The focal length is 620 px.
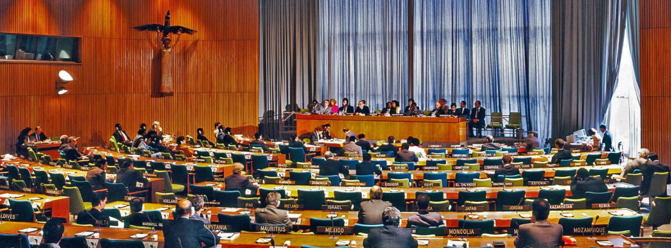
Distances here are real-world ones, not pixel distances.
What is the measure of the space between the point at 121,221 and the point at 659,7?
43.5ft

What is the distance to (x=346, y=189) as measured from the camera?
28.8ft

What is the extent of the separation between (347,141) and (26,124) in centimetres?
934

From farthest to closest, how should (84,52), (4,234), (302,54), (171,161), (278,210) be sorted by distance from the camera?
(302,54)
(84,52)
(171,161)
(278,210)
(4,234)

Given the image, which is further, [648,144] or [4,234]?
[648,144]

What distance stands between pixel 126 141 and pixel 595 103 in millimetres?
13661

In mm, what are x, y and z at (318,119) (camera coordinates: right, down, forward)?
(-533, -147, 19375)

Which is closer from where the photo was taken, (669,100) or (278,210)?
(278,210)

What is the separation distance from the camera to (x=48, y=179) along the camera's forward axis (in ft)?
34.5

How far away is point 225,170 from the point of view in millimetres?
11477

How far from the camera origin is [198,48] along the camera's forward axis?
68.5ft

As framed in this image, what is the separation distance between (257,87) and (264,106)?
1.46m

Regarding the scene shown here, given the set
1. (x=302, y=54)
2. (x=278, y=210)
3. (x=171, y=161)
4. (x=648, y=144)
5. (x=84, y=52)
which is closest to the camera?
(x=278, y=210)

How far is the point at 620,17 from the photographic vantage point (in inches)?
696

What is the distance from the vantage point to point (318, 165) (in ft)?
38.8

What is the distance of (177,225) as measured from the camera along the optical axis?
18.8ft

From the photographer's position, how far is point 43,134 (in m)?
16.8

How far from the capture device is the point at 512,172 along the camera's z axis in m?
9.99

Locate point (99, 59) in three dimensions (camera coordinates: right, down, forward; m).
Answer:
(-7.21, -1.98, 19.02)

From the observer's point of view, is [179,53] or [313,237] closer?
[313,237]

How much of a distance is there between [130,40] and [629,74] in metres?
15.0

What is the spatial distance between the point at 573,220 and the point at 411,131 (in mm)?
11660

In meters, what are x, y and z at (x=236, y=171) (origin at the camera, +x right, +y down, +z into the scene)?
(-1.43, 0.69, 9.02)
